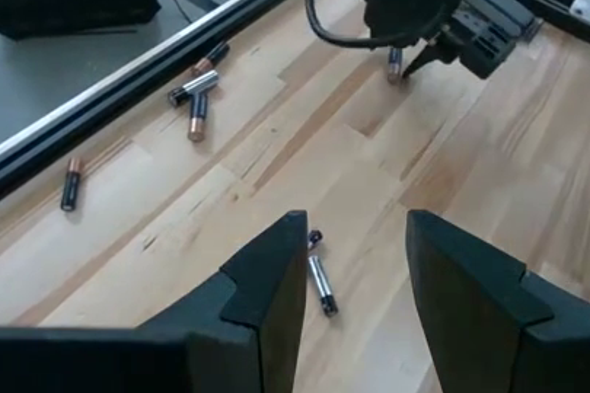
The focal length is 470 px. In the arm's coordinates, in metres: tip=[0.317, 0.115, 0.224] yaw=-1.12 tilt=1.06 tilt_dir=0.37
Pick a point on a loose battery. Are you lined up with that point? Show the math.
Loose battery: pixel (321, 277)
Going straight down, the gripper lands: below the image
Offset right in the image ≈ 0.020 m
Offset up in the image ≈ 0.097 m
Image right, in the arm's axes = (cos(yaw), sin(yaw)) = (cos(-1.12), sin(-1.12)) = (0.436, -0.900)
Image up, in the arm's axes = (-sin(yaw), cos(yaw)) = (0.900, 0.436)
Move = offset right × image right + offset up × image up = 0.020 × (0.436, -0.900) + 0.097 × (0.900, 0.436) = (0.096, 0.024) m
Target = tip + move = (0.317, 0.115) + (0.096, 0.024) = (0.413, 0.139) m
Distance to move = √(0.096² + 0.024²) = 0.099 m
Lined up (within 0.02 m)? 0.099 ≥ 0.02, so no
